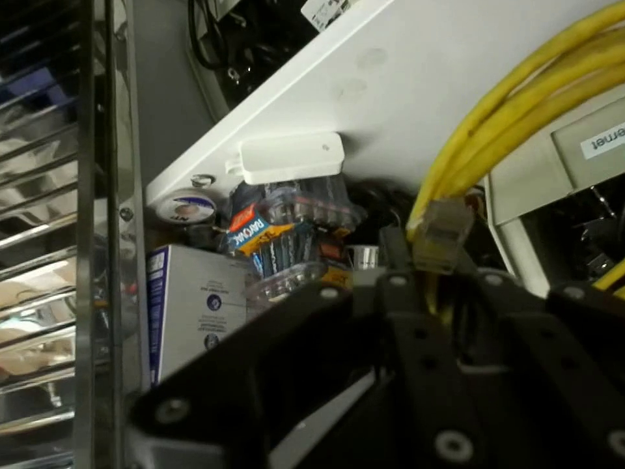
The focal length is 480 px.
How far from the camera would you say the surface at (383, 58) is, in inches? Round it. 11 in or so.
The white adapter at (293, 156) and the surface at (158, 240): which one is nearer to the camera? The white adapter at (293, 156).
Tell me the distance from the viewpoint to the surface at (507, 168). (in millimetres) Its depth is about 311 mm.
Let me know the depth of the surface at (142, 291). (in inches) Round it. Maybe 14 in.
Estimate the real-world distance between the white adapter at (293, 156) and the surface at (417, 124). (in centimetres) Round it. Close to 10 cm.
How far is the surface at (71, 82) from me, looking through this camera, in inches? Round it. The depth is 17 in.
